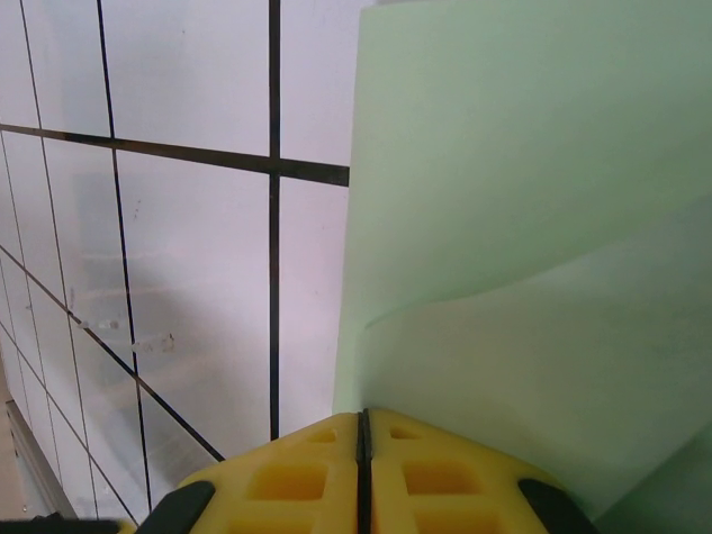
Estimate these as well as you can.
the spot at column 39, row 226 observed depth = 27.1 centimeters.
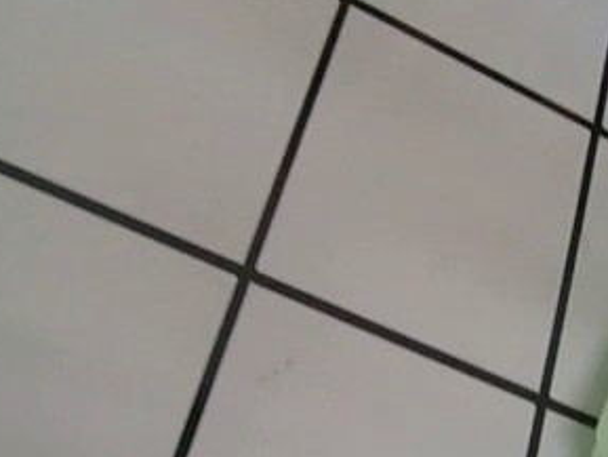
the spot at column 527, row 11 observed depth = 29.6 centimeters.
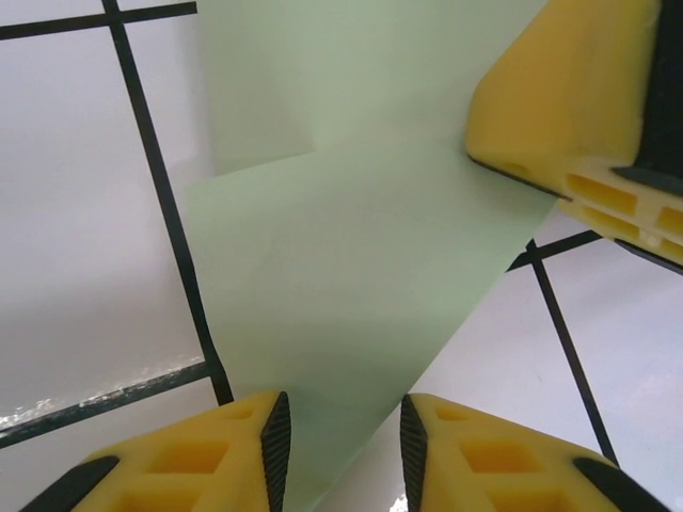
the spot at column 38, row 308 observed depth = 10.1 centimeters.
